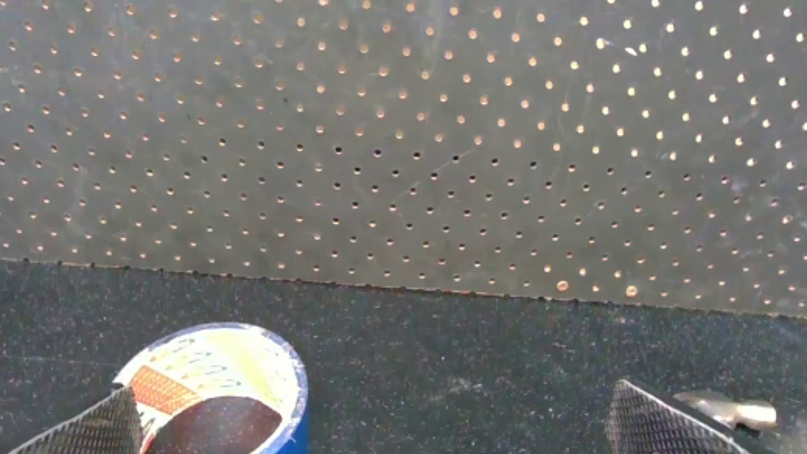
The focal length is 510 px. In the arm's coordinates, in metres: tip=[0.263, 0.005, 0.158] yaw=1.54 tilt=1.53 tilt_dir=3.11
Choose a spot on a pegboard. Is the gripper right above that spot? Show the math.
Pegboard: at (521, 123)
Going straight down, the gripper lands: below the image
Offset right in the image ≈ 0.089 m
Offset up in the image ≈ 0.245 m
Image right, in the arm's axes = (cos(yaw), sin(yaw)) = (cos(1.54), sin(1.54)) = (0.031, 1.000)
Image up, in the arm's axes = (-sin(yaw), cos(yaw)) = (-1.000, 0.031)
Move = offset right * image right + offset up * image up = 0.089 * (0.031, 1.000) + 0.245 * (-1.000, 0.031) = (-0.242, 0.097) m
Goal = tip + move = (0.263, 0.005) + (-0.242, 0.097) = (0.021, 0.102) m
Distance to move = sqrt((-0.242)^2 + 0.097^2) = 0.261 m
Lined up (within 0.02 m)? 0.261 >= 0.02, so no
